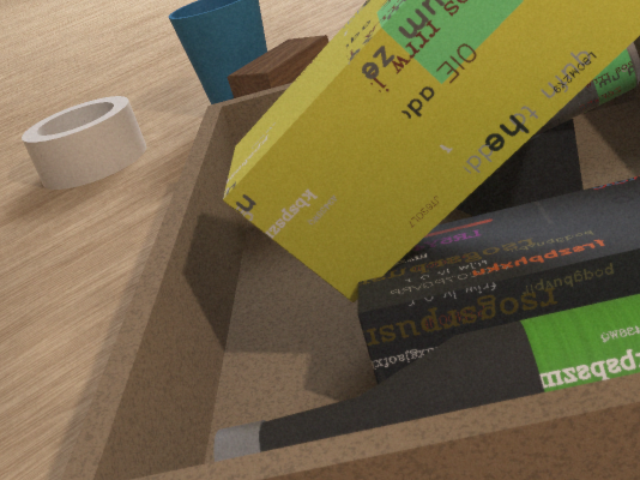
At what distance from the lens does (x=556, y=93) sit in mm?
340

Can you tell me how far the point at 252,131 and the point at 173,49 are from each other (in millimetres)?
848

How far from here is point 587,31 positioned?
1.081 feet

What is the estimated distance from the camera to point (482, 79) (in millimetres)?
338

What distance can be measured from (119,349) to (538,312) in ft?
0.549

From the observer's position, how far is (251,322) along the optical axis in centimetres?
46.6

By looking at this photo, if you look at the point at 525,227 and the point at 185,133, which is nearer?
the point at 525,227

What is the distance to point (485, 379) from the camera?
277mm

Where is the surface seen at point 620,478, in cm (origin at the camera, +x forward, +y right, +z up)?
(23.9, 8.4, -6.7)

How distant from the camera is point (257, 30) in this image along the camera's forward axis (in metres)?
0.799

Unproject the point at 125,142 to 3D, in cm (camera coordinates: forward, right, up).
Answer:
(78.3, -18.0, 9.0)

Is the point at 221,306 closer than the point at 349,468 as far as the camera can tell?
No

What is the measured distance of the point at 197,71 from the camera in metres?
0.815

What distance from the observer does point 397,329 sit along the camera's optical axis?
349mm

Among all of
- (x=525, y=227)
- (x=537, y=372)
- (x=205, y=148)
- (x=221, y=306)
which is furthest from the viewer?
(x=205, y=148)

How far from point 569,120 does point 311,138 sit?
0.190 meters

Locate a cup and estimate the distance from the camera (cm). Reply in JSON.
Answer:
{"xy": [221, 37], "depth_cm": 78.0}

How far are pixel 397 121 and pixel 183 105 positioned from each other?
2.015 ft
